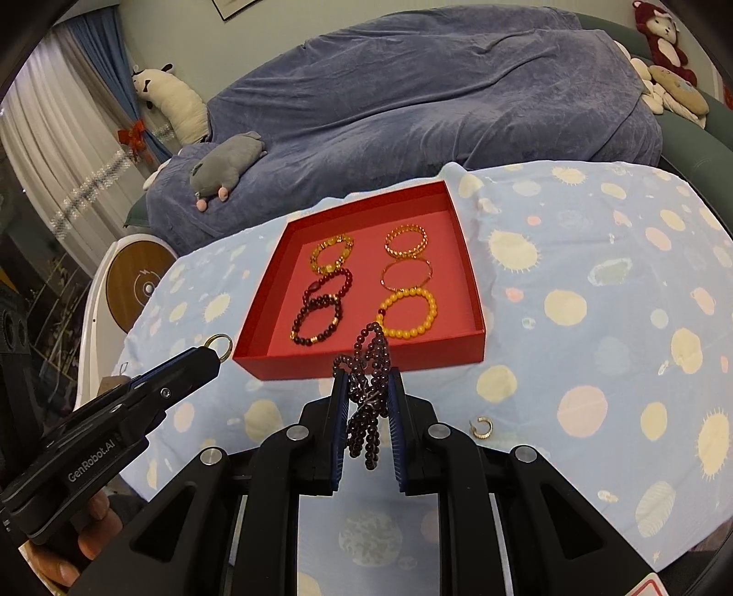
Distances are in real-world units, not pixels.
**What is the Euclidean distance between pixel (505, 188) and pixel (508, 335)? A rough figure will do. Don't use digits.**
ten inches

**Estimate depth: pixel (508, 335). A rough figure will do. Don't use digits.**
nine inches

**Can you tell how far pixel (407, 549) is from the camera? A rough figure will do. Don't use digits.**
six inches

**Identify the one closer to the camera: pixel (283, 214) or pixel (505, 188).**
pixel (505, 188)

